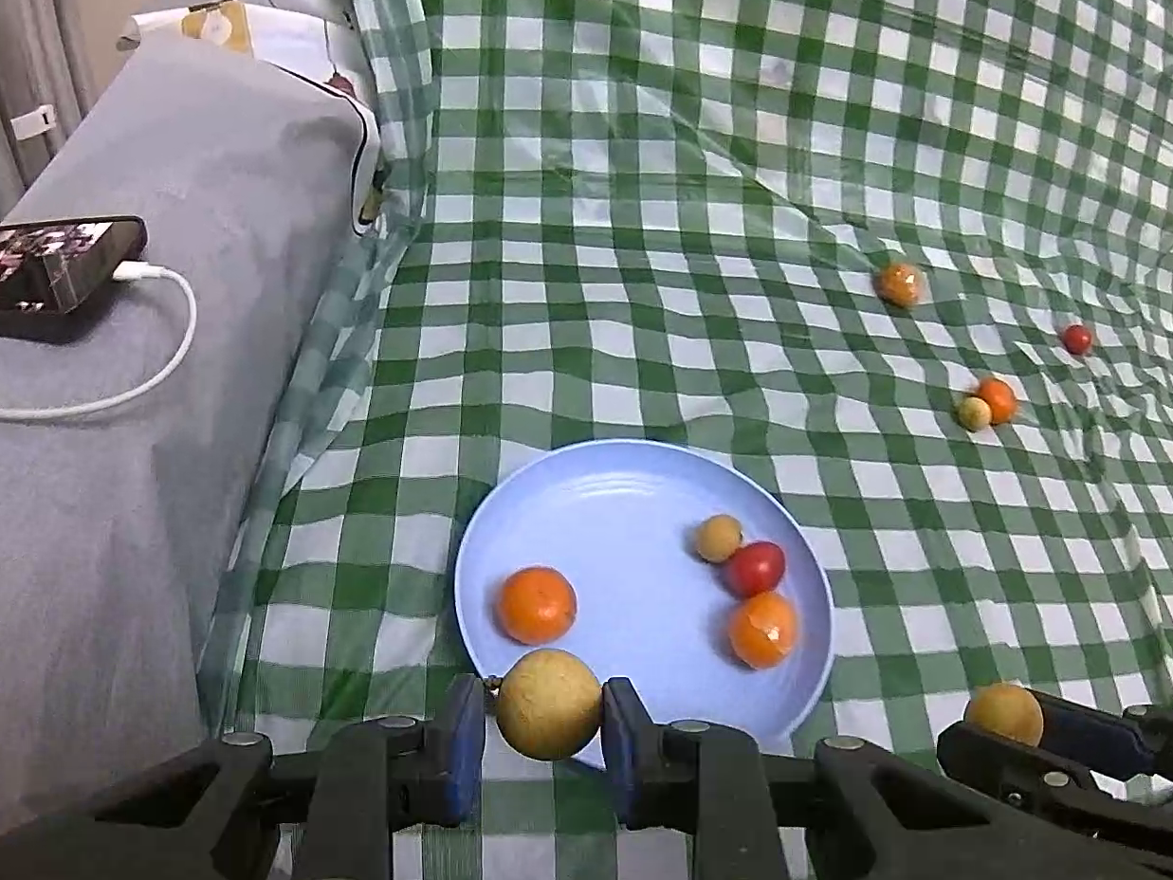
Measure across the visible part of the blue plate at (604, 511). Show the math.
Physical size ~ 19.9 cm
Edges: (465, 532), (831, 625)
Size in pixels = sqrt((831 - 465)**2 + (625 - 532)**2) = 378 px
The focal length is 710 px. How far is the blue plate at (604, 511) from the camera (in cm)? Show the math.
Distance from the camera = focal length * physical size / size in pixels = 710 * 19.9 / 378 = 37.4 cm
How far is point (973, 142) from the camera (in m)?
0.562
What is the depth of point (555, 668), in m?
0.145
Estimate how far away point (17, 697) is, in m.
0.182
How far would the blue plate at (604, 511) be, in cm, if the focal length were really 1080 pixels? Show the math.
Distance from the camera = focal length * physical size / size in pixels = 1080 * 19.9 / 378 = 56.9 cm
